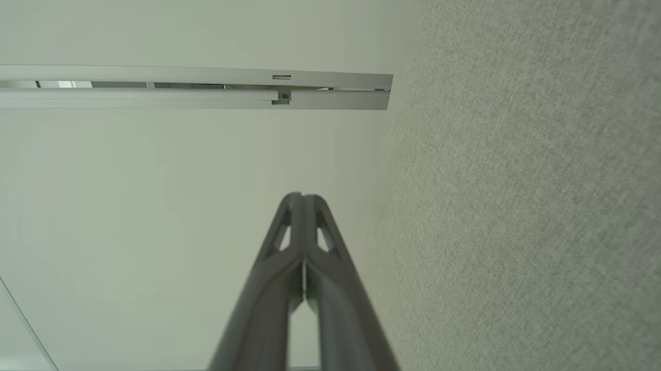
Q: How far does the spot at (128, 206) lie from the point of view of this shot? Reply in plain English.
A: It's roughly 31.7 inches from the lens.
Q: What's the range from the camera to the spot at (179, 216)? Reply in plain English.
A: That's 33.0 inches.
Q: Out of the spot at (192, 254) and the spot at (272, 151), which is closer in? Reply in plain English.
A: Going with the spot at (272, 151).
Q: Give me the depth of the spot at (614, 65). Reply in plain English.
A: 5.6 inches.
